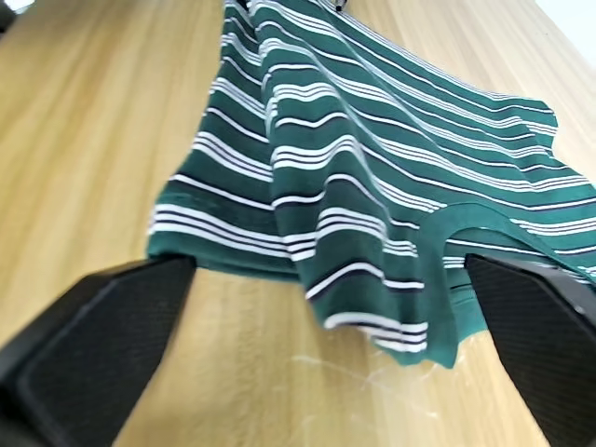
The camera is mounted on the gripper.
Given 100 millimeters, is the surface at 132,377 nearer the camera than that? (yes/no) yes
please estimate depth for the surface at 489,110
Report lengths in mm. 276 millimeters
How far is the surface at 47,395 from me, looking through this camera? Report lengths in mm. 42 millimeters
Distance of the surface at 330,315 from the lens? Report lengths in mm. 104 millimeters
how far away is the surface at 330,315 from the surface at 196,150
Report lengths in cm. 9 centimeters
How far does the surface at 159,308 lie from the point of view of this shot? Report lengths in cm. 7 centimeters
